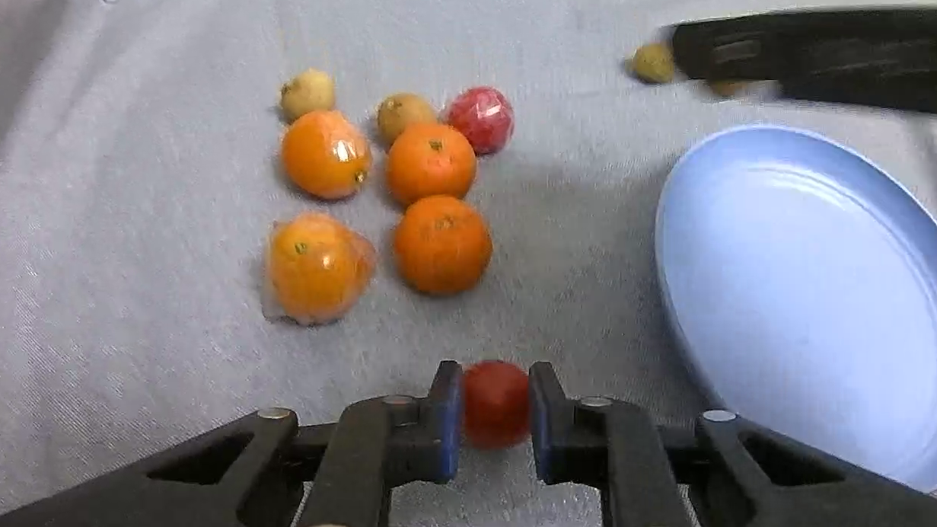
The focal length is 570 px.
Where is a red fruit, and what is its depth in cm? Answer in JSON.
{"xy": [483, 116], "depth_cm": 25.6}
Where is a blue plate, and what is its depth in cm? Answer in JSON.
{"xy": [826, 312], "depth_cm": 23.5}
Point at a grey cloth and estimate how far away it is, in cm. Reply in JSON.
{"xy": [94, 181], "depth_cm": 22.4}
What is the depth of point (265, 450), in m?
0.080
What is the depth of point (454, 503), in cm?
17.3
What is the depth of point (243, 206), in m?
0.231
